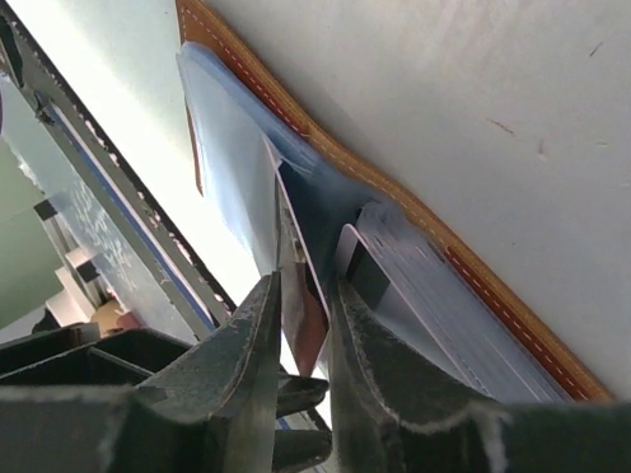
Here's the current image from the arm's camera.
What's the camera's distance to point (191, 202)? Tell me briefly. About 10.5 inches from the camera.
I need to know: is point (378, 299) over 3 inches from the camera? Yes
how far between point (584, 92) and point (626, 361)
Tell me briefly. Close to 2.1 inches.
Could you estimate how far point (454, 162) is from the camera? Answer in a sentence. Point (454, 162) sits about 4.3 inches away.
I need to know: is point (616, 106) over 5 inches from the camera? No
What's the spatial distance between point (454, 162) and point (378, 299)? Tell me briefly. About 1.5 inches, straight-line.
